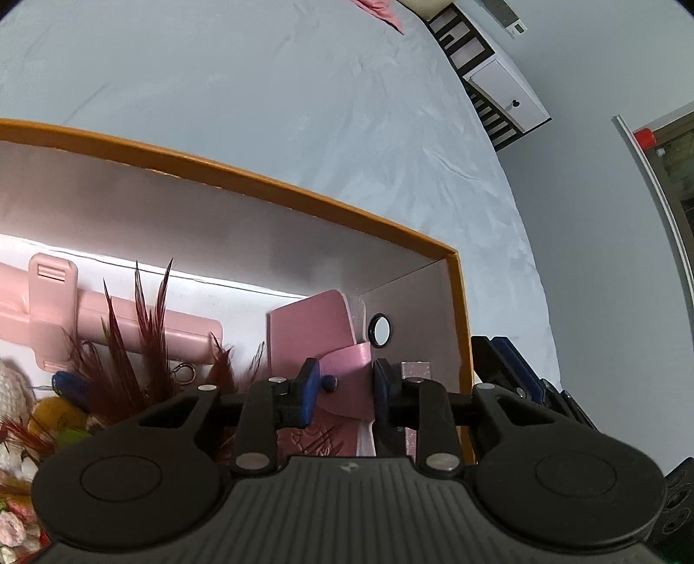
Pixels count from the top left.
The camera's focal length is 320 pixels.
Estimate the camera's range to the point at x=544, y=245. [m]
The depth is 1.138 m.
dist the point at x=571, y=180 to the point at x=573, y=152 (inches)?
Estimated: 4.9 in.
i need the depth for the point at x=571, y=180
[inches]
Estimated at 40.4 in.
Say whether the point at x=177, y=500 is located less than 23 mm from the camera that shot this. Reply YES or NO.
NO
